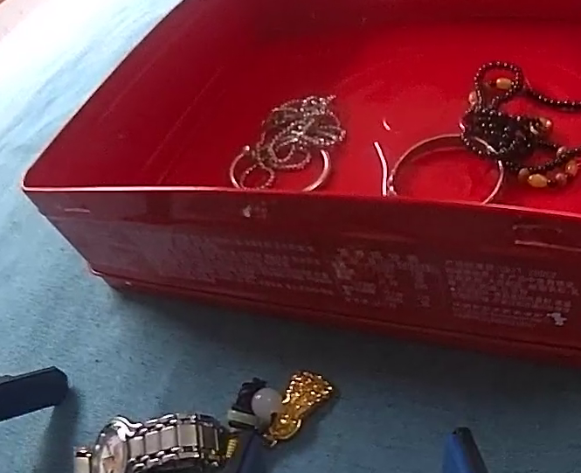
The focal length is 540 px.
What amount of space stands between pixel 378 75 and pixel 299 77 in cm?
5.0

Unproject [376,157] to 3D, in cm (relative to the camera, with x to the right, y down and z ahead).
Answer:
(3.9, -3.6, 24.3)

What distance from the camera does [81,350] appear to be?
23.2 cm

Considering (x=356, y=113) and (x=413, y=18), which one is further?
(x=413, y=18)

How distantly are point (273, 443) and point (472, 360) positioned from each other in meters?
0.072

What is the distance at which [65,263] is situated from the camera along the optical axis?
278mm

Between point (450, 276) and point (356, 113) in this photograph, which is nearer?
point (450, 276)

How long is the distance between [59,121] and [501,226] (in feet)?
1.296

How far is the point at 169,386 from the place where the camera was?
0.201 metres

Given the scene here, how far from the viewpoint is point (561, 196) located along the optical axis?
192mm

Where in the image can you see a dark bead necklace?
(536, 129)

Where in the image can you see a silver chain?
[292, 138]

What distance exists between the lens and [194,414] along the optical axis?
0.174 metres

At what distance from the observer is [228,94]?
0.327 m

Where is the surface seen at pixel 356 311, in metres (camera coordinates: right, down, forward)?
(0.021, 0.025, 0.174)

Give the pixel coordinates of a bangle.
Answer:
(445, 164)

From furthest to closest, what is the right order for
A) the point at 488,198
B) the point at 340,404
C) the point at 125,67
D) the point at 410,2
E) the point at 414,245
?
the point at 410,2 → the point at 125,67 → the point at 488,198 → the point at 340,404 → the point at 414,245

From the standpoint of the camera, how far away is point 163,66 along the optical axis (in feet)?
0.926

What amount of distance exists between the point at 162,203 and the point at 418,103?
0.149 metres

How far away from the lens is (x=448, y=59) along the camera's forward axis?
279 mm
